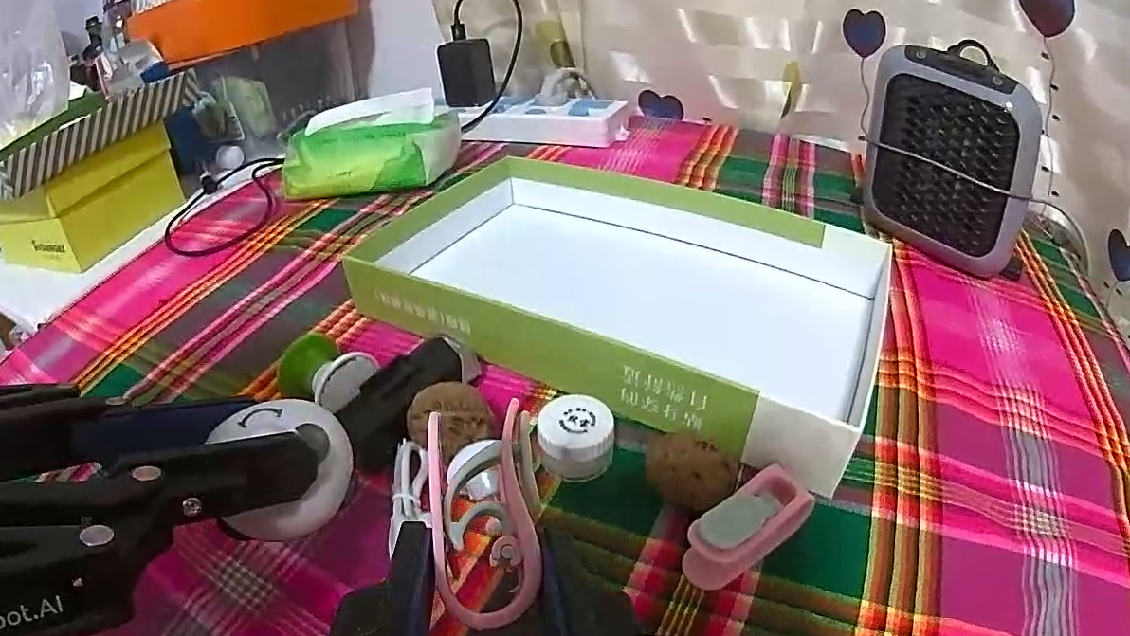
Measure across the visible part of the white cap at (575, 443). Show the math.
True span ≈ 3.0 cm
Edges: (575, 394), (575, 480)
Span in pixels = 480 − 394 = 86 px
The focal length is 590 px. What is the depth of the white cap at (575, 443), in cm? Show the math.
Distance = focal length × true span / span in pixels = 590 × 3.0 / 86 = 20.6 cm
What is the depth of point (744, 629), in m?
0.151
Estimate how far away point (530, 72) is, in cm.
54.6
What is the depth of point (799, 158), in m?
0.422
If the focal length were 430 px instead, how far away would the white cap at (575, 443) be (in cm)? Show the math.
Distance = focal length × true span / span in pixels = 430 × 3.0 / 86 = 15.0 cm
